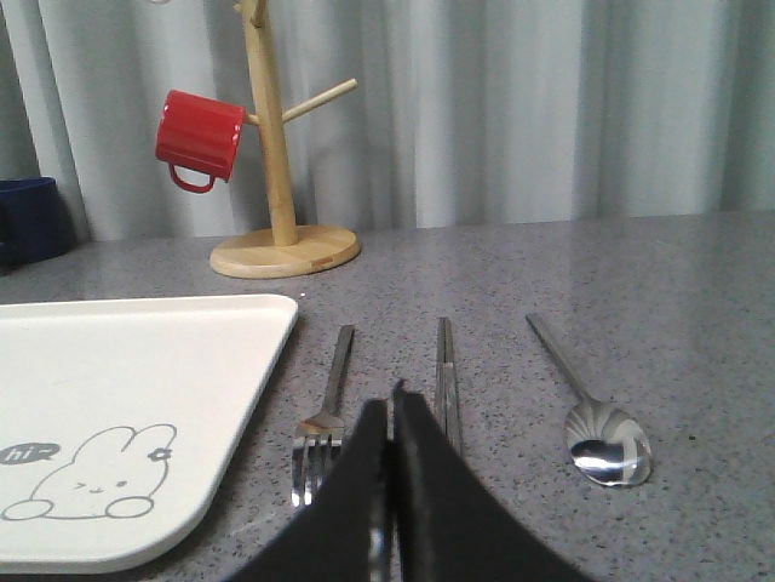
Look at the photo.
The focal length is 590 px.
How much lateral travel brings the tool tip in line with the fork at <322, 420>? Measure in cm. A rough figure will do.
3 centimeters to the left

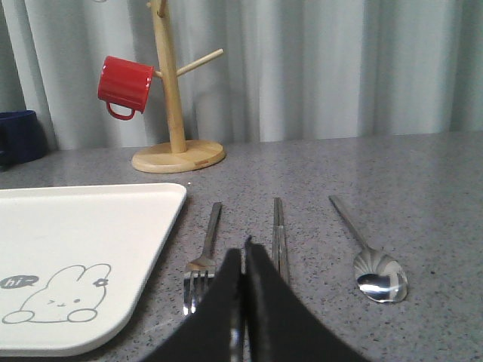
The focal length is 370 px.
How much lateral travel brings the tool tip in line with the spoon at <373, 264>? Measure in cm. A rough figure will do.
10 centimeters to the right

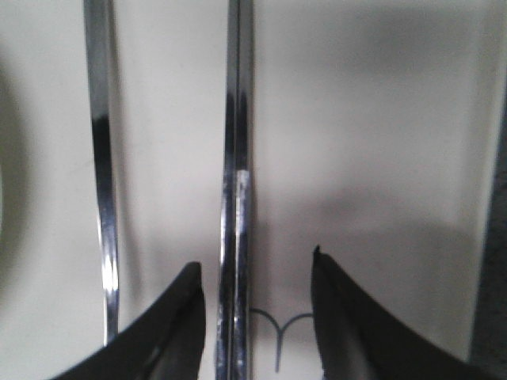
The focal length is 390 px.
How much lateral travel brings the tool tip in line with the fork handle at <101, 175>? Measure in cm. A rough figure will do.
6 centimeters to the left

